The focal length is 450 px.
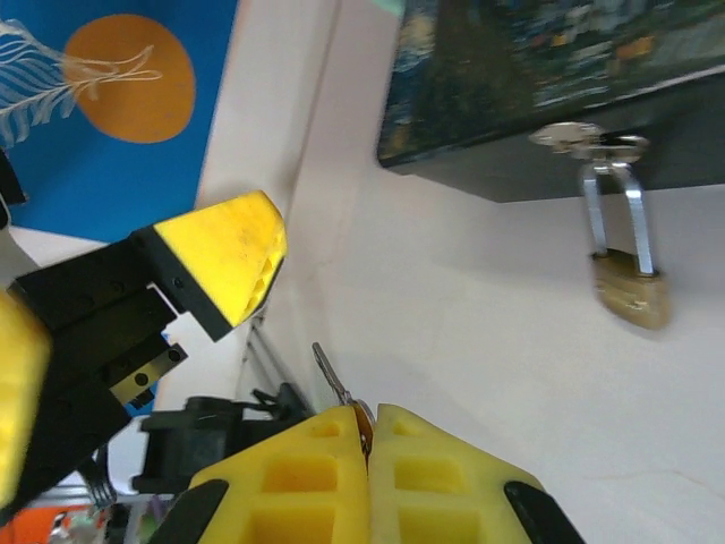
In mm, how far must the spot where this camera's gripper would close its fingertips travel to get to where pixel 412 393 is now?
235

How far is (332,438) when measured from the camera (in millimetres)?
78

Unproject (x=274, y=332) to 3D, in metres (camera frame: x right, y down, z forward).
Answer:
(-0.120, 0.089, 0.632)

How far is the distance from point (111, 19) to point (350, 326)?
0.513m

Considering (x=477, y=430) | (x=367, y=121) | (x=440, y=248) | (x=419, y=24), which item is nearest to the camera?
(x=419, y=24)

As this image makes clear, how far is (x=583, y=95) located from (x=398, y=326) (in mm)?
246

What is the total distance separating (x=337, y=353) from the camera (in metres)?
0.442

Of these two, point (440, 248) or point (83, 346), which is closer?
point (83, 346)

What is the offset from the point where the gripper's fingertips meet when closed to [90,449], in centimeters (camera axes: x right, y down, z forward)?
(-9.4, 2.7, 5.7)

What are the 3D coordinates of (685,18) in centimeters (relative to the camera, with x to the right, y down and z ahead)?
(8.0, -6.1, 10.7)

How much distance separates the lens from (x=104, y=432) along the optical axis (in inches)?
6.17

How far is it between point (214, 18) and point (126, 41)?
0.403 feet

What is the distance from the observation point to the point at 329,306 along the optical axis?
1.573 feet

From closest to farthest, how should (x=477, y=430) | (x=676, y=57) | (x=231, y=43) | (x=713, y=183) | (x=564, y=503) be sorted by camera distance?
(x=676, y=57) < (x=713, y=183) < (x=564, y=503) < (x=477, y=430) < (x=231, y=43)

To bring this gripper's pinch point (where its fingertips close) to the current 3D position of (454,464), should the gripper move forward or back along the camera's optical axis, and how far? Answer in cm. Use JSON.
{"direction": "back", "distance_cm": 2.3}

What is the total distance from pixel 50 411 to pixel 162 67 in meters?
0.586

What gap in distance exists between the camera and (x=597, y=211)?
0.561 ft

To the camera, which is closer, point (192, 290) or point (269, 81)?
point (192, 290)

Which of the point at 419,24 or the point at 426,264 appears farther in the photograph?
the point at 426,264

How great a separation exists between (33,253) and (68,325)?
0.519 m

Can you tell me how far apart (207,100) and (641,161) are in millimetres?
612

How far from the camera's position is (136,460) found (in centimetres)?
38.2

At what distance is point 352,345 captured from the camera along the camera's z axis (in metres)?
0.415

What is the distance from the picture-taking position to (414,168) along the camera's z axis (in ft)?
0.726

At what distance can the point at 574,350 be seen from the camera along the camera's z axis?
212 mm

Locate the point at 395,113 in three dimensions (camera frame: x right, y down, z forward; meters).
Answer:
(0.019, -0.081, 0.231)

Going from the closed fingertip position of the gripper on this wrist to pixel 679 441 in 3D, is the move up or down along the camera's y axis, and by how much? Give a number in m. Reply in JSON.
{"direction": "down", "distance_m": 0.031}
